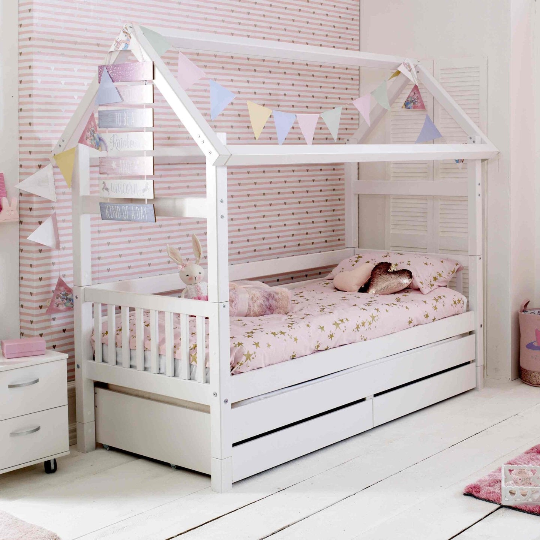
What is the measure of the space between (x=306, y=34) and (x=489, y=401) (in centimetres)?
218

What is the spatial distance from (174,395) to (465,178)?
84.5 inches

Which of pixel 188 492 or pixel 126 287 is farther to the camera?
pixel 126 287

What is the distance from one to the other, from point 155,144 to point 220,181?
3.43 feet

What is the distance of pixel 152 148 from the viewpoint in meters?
2.62

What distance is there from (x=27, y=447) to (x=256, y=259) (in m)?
1.67

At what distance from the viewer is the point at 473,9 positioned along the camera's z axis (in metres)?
3.96

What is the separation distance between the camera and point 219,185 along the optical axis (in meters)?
2.49

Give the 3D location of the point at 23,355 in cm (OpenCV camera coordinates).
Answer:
(-89, 31, 273)

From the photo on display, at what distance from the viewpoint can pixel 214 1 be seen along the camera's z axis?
3627mm

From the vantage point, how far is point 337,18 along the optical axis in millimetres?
4312

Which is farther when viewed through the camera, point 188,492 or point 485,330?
point 485,330

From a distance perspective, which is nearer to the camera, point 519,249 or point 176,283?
point 176,283

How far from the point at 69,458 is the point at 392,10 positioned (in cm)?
298

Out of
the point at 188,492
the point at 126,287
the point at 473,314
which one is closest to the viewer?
the point at 188,492

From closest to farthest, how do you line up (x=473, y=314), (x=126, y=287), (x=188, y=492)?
(x=188, y=492)
(x=126, y=287)
(x=473, y=314)

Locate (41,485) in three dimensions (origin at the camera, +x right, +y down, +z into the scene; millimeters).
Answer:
(-806, 759, 2656)

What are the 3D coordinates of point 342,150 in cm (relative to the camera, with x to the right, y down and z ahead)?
(28, -47, 293)

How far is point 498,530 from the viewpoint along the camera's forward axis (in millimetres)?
2256

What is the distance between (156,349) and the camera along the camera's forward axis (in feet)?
9.00

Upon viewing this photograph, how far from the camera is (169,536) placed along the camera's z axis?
224cm

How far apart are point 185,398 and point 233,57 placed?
1864 millimetres

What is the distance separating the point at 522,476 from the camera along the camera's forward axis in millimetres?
2500
